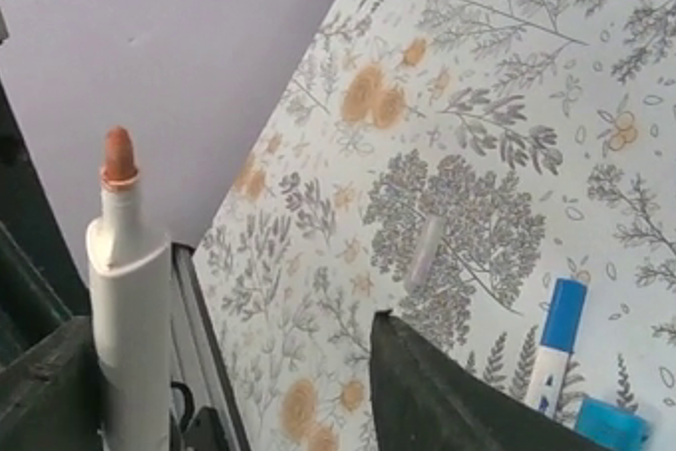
- the white pen at (569,293) lateral offset from the gripper axis: right 5.4 inches
- remaining stroke from the fingertips to the white pen at (569,293): 4.4 inches
